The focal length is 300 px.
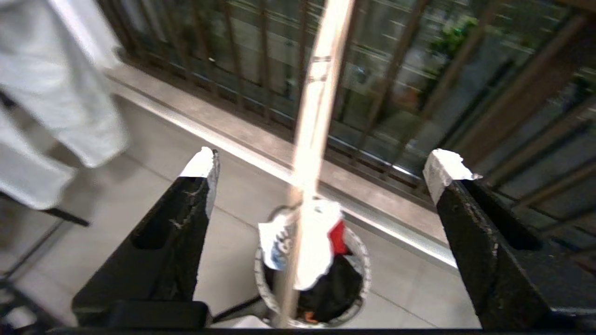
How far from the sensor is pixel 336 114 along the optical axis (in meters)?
1.027

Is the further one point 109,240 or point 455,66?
point 109,240

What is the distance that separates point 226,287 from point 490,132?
1.114 m

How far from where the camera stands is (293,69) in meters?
0.952

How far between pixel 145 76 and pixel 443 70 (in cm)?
129.4

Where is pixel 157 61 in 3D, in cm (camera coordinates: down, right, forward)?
(-48.4, -63.7, 135.4)

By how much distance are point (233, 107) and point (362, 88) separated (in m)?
0.625

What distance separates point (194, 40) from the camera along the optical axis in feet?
3.557

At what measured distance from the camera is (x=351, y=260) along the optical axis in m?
1.088

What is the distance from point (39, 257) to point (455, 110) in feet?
5.601

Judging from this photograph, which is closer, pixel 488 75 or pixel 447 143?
pixel 488 75

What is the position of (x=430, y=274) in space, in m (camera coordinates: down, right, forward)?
(0.457, 0.571, 1.301)

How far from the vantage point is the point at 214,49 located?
3.515ft

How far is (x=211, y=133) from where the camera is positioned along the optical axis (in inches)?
57.81

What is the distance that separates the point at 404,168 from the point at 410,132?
0.722 ft

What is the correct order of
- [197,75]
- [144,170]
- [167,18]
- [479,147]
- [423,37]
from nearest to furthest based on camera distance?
[423,37]
[479,147]
[167,18]
[197,75]
[144,170]

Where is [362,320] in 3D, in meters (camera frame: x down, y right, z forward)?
(0.619, 0.259, 1.230)

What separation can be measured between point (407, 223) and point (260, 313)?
666 millimetres

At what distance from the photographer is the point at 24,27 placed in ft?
2.312

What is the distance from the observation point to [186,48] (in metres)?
1.153

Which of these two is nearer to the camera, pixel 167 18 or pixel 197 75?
pixel 167 18

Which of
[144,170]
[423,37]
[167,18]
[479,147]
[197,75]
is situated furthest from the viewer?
[144,170]

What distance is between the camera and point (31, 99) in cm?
79.1
